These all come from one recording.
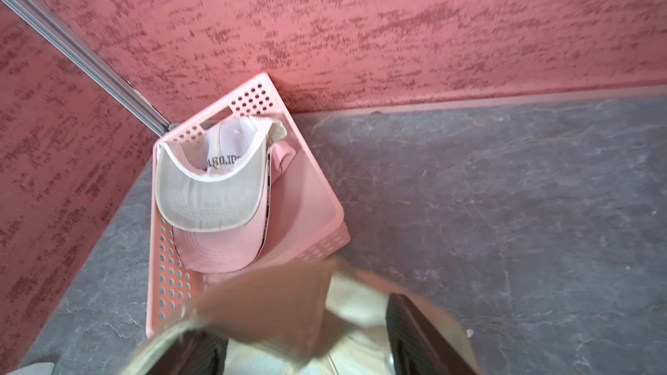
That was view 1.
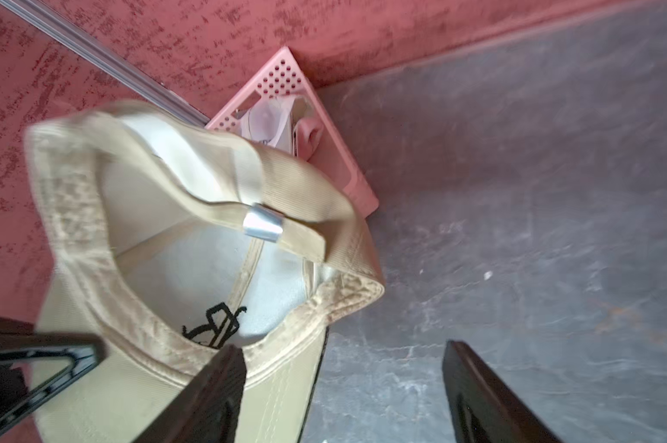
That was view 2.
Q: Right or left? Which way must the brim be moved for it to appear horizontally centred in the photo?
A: right
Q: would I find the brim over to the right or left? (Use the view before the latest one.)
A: left
